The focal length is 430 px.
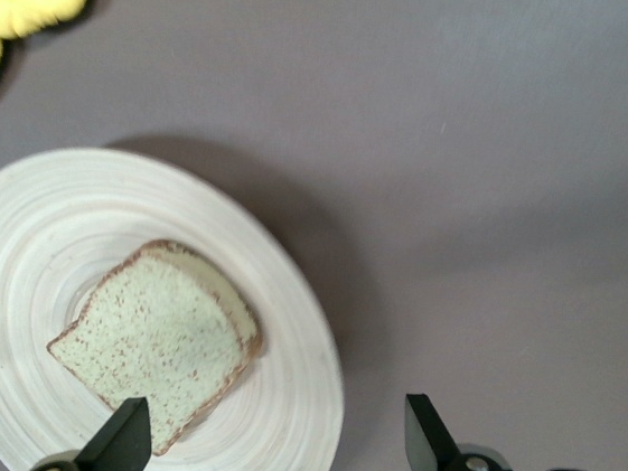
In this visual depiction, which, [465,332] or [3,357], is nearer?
[465,332]

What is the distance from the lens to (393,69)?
9.42 inches

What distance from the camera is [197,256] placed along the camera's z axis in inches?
10.41

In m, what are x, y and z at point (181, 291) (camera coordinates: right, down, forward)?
(-0.081, 0.034, 0.263)

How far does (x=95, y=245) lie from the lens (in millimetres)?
288

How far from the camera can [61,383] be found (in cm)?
33.0

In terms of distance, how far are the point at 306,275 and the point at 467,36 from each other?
16.4 cm

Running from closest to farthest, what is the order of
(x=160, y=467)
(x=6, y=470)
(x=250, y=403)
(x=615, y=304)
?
1. (x=615, y=304)
2. (x=250, y=403)
3. (x=160, y=467)
4. (x=6, y=470)

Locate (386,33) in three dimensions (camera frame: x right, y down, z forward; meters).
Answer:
(0.039, -0.109, 0.235)

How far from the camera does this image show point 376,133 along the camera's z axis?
0.818ft

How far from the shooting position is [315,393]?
0.259 meters

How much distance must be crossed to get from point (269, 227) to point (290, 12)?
0.412 feet

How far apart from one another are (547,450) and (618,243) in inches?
5.50

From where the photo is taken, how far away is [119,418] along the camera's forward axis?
0.128 metres

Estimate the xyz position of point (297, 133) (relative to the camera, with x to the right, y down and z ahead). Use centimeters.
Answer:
(-1.0, -6.1, 25.9)

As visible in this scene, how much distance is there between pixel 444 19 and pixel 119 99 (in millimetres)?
202

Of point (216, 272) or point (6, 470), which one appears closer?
point (216, 272)

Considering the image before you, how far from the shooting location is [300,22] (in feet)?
0.799

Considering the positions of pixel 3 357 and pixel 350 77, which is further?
pixel 3 357

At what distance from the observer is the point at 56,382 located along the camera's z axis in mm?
331

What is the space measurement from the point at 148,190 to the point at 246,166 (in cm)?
6.1

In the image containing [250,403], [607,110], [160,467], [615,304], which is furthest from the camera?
[160,467]

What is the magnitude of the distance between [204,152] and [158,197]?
0.147 ft
